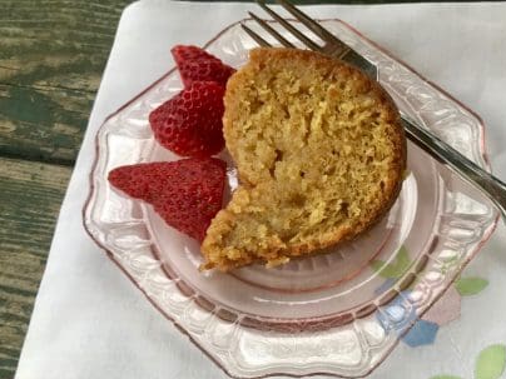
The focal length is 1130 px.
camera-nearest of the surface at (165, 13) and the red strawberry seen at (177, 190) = the red strawberry seen at (177, 190)
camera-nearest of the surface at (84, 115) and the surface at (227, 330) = the surface at (227, 330)
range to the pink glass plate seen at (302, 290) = 41.6 centimeters
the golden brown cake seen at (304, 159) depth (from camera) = 41.3 centimeters
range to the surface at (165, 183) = 41.0 centimeters
